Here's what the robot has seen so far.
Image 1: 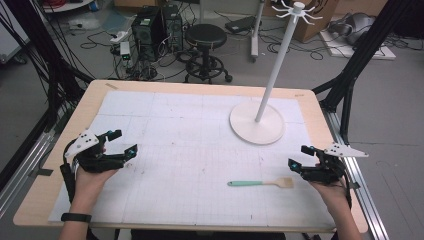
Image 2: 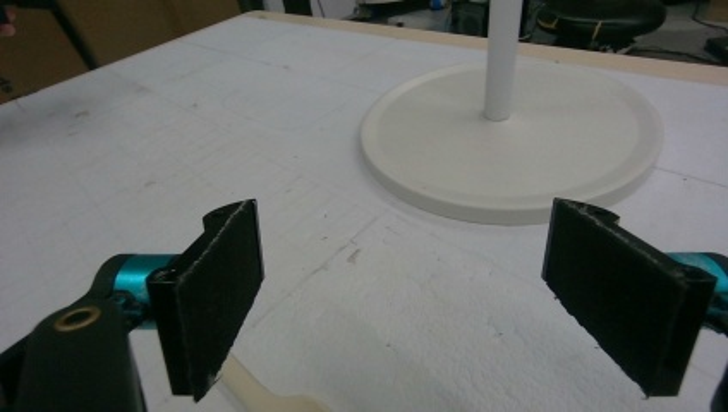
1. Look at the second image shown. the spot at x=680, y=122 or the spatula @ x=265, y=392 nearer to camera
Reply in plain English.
Looking at the spot at x=680, y=122 and the spatula @ x=265, y=392, what sits nearer the lens is the spatula @ x=265, y=392.
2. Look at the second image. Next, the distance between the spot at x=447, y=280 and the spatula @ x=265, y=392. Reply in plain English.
The straight-line distance between the spot at x=447, y=280 and the spatula @ x=265, y=392 is 10.0 centimeters.
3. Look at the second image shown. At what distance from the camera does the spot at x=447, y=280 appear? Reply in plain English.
From the lens, the spot at x=447, y=280 is about 19.0 centimeters away.
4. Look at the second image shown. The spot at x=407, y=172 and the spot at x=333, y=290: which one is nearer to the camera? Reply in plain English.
Measured from the camera, the closer of the spot at x=407, y=172 and the spot at x=333, y=290 is the spot at x=333, y=290.
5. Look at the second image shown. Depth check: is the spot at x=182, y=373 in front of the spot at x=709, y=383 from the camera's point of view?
yes
